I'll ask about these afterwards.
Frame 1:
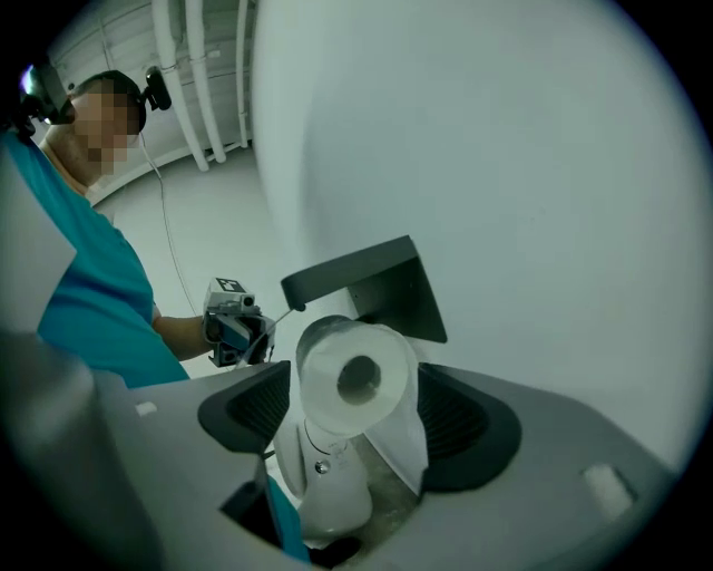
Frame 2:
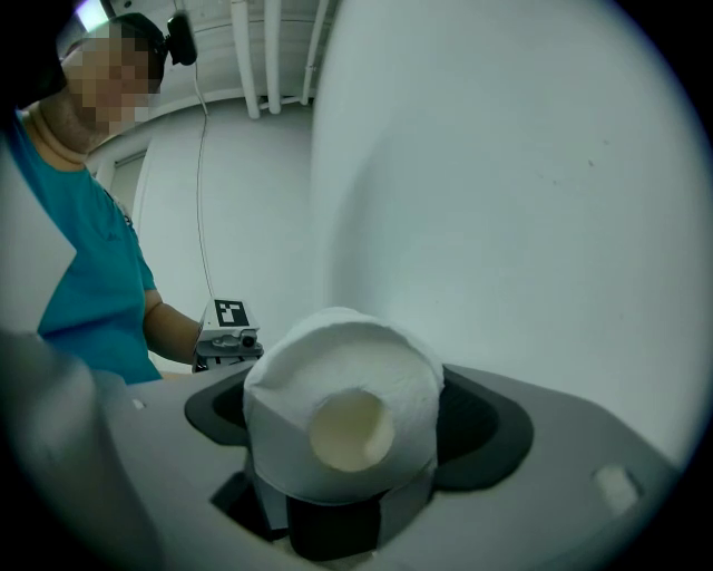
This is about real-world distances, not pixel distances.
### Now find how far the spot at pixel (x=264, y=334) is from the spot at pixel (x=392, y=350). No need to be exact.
Around 1203 millimetres.

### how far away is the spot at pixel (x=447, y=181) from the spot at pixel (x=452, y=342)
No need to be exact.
approx 93 millimetres

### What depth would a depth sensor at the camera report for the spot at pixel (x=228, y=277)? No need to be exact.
Maybe 971 millimetres.

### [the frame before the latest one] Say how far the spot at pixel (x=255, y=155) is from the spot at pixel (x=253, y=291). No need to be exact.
About 1148 millimetres, straight-line.

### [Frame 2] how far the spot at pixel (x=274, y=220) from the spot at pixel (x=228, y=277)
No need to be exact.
Estimated: 493 millimetres.

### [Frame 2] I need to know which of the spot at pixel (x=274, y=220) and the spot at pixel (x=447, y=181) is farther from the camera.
The spot at pixel (x=274, y=220) lies farther out.

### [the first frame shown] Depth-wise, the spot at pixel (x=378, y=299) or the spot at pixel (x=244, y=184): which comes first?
The spot at pixel (x=378, y=299) sits closer.

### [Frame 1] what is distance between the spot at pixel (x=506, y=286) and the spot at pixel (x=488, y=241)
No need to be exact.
Roughly 28 millimetres.

